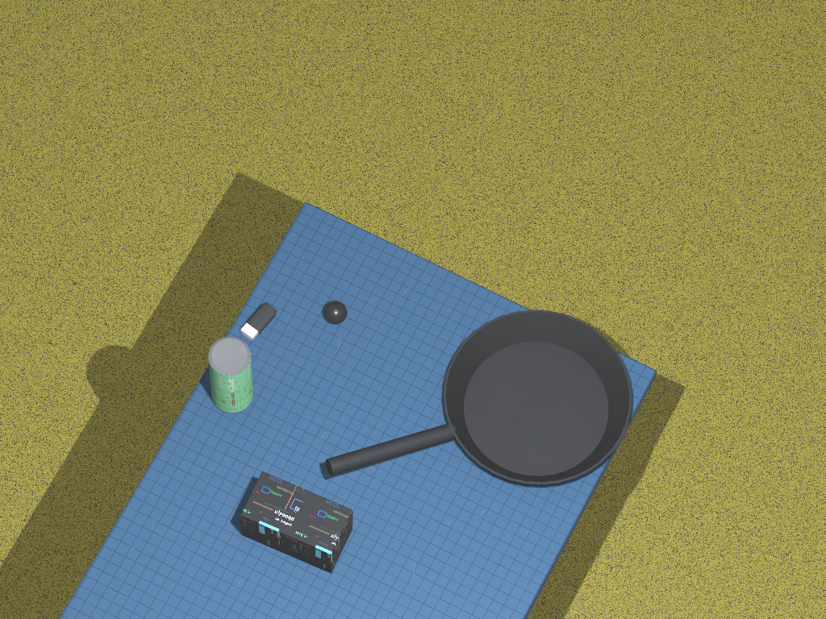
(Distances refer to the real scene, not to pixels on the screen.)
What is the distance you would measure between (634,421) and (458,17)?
2.424 feet

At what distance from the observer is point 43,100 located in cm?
570.3

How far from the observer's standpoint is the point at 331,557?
4513mm

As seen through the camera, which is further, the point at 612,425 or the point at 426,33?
the point at 426,33

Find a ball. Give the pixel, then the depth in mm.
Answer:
(335, 312), 4674 mm

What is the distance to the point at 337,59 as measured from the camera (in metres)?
5.74

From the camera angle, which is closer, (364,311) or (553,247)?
(364,311)

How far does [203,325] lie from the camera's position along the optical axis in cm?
555.5

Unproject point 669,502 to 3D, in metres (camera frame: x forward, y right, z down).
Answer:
(5.453, 0.386, 0.290)

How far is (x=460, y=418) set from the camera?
463.4 cm

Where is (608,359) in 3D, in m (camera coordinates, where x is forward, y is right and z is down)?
(4.654, 0.251, 0.065)

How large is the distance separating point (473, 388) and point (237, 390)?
31.1 cm

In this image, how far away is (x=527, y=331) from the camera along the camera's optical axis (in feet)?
15.36

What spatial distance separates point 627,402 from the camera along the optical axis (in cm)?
461.8

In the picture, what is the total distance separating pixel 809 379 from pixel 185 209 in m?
1.00

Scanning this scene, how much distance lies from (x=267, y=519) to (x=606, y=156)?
1.36 metres

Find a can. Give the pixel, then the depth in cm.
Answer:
[231, 374], 452.8 cm

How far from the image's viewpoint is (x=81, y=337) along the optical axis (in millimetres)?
5543
